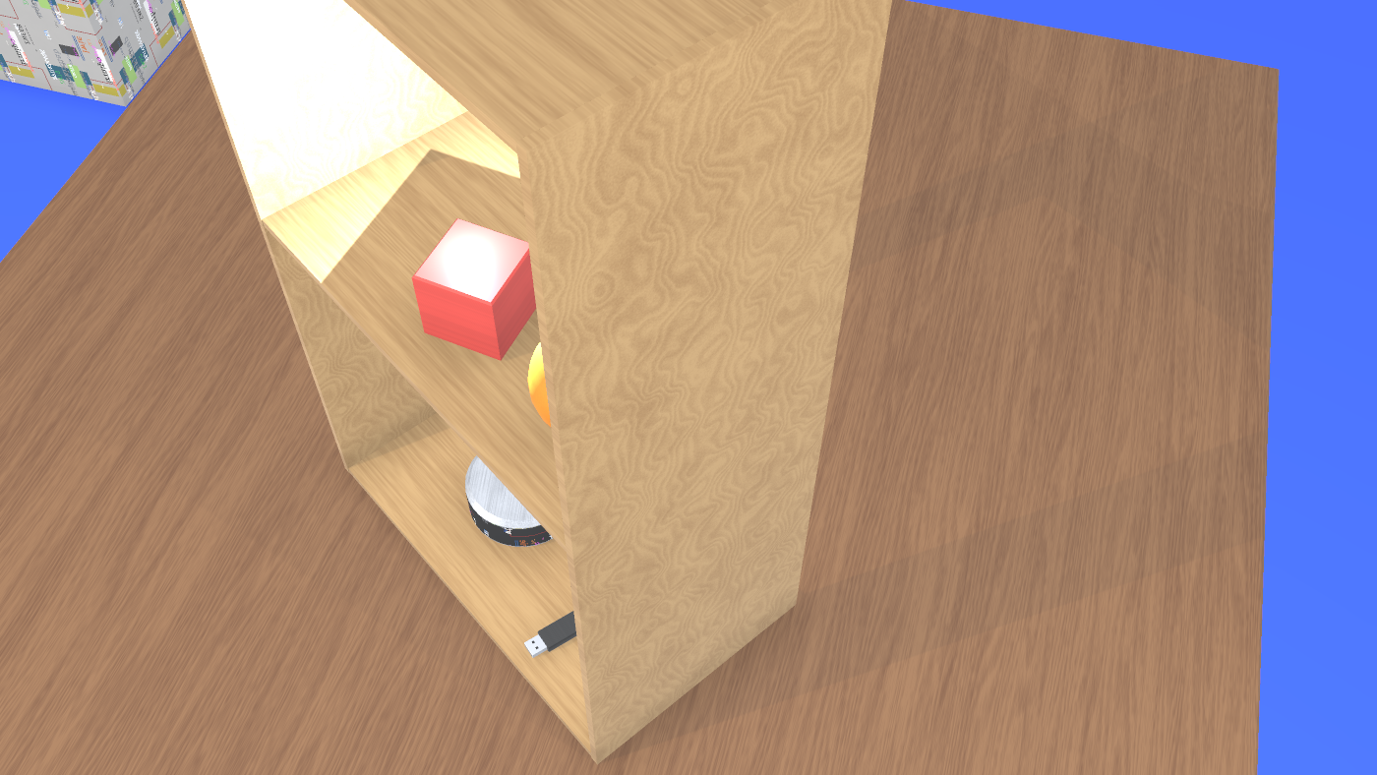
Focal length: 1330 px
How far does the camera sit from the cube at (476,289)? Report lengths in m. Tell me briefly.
The cube at (476,289) sits about 0.721 metres away.
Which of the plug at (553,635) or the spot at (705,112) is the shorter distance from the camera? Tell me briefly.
The spot at (705,112) is nearer.
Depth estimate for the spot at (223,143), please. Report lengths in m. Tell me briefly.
It's 1.272 metres away.
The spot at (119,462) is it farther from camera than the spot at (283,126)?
Yes
